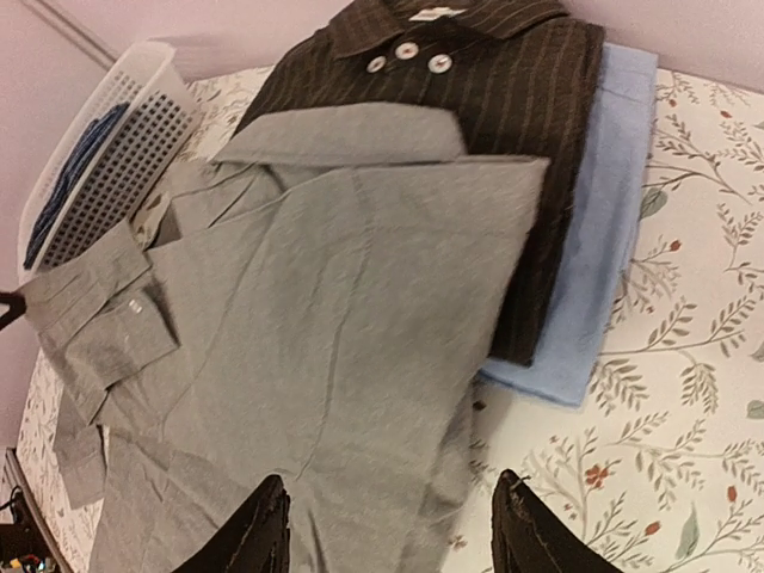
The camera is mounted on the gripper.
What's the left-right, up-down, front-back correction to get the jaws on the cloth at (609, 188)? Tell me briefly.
Shift 12.0 cm to the right, 5.2 cm up and 13.3 cm forward.
